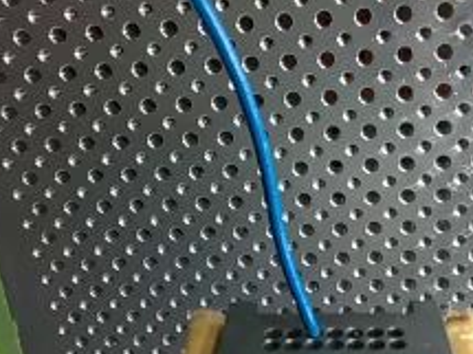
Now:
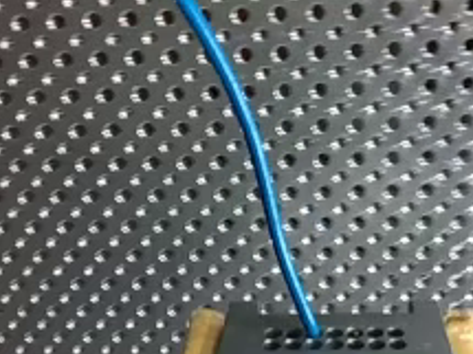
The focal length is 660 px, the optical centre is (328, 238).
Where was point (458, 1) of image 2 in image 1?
out of view
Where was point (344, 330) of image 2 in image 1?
on the gripper
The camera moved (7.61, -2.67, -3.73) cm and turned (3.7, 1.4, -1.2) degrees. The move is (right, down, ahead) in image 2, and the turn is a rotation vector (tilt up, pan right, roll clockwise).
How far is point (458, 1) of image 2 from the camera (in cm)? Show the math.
In image 1: out of view, so can't triangulate
Estimated depth ≈ 33.9 cm
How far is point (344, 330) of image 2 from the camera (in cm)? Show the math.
In image 1: it moves with the camera, so can't triangulate
Estimated depth ≈ 11.9 cm
